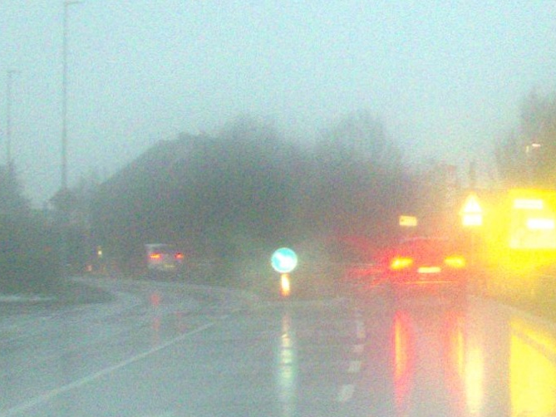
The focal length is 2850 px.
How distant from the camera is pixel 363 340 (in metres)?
69.6

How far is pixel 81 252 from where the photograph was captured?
78.1m

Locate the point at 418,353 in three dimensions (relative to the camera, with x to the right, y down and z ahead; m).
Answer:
(3.24, 3.34, 65.79)

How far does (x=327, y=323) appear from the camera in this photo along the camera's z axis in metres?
69.7

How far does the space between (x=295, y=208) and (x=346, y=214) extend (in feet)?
4.09

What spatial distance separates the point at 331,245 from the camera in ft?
229

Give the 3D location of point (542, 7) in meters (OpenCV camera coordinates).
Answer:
(4.50, -3.40, 48.39)

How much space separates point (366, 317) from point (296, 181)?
371cm

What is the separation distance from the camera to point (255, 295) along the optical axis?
69703mm

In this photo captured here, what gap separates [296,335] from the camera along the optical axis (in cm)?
6965

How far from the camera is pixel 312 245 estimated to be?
229 feet

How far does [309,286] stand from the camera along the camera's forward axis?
69.7 m

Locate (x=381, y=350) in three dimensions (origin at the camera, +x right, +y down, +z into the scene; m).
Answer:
(2.53, 3.46, 69.68)

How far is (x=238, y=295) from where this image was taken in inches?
2745

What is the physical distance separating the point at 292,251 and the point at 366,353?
309 cm
